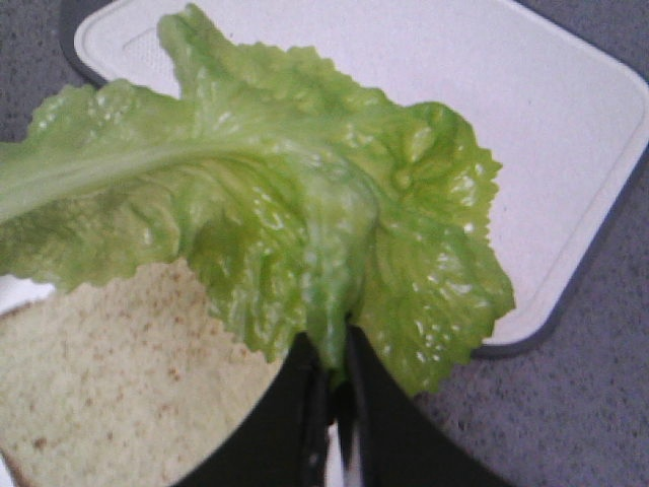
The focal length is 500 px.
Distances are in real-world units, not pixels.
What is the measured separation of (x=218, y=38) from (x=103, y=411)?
0.136 metres

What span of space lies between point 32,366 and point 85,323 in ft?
0.075

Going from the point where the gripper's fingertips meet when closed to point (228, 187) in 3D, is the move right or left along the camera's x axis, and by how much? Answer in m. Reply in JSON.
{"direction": "left", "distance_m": 0.028}

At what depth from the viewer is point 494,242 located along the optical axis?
25.9 cm

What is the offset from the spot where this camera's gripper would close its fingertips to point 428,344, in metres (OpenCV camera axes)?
(0.026, -0.002, 0.018)

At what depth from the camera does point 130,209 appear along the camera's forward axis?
130 mm

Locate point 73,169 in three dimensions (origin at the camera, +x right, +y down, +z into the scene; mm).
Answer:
(-61, -15, 124)

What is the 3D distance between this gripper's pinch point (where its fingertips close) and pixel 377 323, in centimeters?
1.9

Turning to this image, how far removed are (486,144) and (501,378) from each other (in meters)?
0.131

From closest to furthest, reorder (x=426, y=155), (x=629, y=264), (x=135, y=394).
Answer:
(x=426, y=155), (x=135, y=394), (x=629, y=264)

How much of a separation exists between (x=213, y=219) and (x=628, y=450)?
217mm

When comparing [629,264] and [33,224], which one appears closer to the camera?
[33,224]

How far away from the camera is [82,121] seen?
5.17 inches

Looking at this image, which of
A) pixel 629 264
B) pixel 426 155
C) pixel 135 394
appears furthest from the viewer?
pixel 629 264

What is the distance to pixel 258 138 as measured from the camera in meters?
0.133

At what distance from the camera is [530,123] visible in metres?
0.301

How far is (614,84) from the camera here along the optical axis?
326 mm

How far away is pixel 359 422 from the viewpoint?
76mm

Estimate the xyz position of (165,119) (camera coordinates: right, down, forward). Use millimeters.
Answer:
(-41, -30, 133)

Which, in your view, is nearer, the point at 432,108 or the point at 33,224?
the point at 33,224

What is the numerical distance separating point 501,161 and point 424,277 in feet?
0.566

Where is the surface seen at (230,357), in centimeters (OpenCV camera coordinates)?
(-3.6, 4.9, 19.6)

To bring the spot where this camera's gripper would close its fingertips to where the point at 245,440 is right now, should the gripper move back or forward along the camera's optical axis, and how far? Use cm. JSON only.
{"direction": "back", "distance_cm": 4.5}

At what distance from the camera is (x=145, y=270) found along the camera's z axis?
209mm

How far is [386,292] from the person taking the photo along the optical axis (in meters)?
0.132

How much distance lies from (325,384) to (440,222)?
2.57 inches

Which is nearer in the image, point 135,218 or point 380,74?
point 135,218
